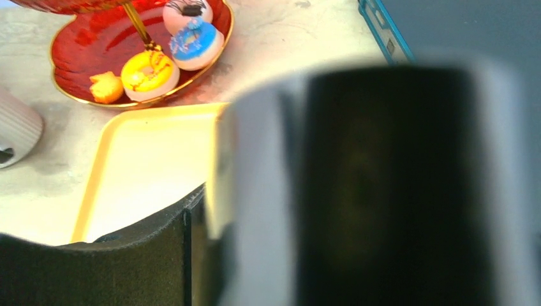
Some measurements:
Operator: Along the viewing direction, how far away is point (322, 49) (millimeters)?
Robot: about 357mm
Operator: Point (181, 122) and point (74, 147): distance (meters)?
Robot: about 0.132m
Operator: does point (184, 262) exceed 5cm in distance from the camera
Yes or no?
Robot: yes
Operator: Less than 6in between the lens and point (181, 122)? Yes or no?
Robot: no
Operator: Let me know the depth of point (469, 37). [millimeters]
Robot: about 285mm
